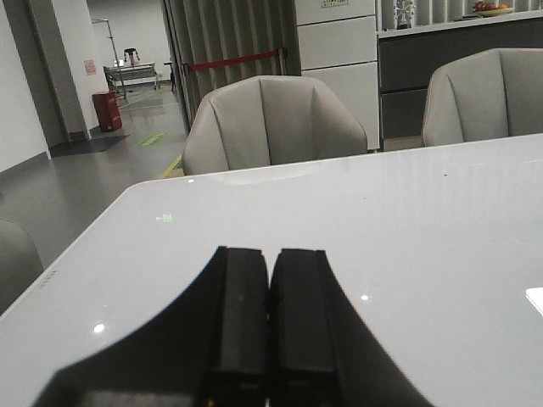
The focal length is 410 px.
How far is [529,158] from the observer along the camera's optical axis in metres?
0.76

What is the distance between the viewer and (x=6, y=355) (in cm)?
41.6

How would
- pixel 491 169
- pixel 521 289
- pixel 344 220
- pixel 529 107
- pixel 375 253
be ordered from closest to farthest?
pixel 521 289 < pixel 375 253 < pixel 344 220 < pixel 491 169 < pixel 529 107

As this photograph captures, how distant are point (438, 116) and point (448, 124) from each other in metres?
0.03

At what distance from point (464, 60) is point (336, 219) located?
704 mm

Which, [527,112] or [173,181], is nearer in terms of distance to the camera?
[173,181]

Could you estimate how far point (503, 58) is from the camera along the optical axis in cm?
106.0

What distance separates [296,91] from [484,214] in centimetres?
70.2

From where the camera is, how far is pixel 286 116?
3.838 ft

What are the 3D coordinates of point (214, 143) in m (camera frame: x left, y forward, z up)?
(0.156, 1.117, 0.110)

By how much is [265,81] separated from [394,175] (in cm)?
57.1

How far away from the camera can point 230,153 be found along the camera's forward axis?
1.15 meters

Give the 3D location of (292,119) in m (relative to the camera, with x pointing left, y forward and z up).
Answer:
(-0.056, 1.165, 0.182)

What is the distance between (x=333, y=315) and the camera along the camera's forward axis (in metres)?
0.09

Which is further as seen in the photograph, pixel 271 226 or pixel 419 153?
pixel 419 153

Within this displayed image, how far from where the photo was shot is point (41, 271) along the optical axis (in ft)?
2.51

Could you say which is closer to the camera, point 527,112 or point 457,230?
point 457,230

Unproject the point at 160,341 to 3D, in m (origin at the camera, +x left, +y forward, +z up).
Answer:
(0.020, 0.074, -0.028)

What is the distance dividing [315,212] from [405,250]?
6.97 inches

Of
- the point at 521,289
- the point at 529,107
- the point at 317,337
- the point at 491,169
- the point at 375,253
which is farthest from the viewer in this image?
the point at 529,107

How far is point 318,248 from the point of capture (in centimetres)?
53.9

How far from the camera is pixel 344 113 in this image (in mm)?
1114

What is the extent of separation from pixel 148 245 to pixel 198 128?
21.49 inches
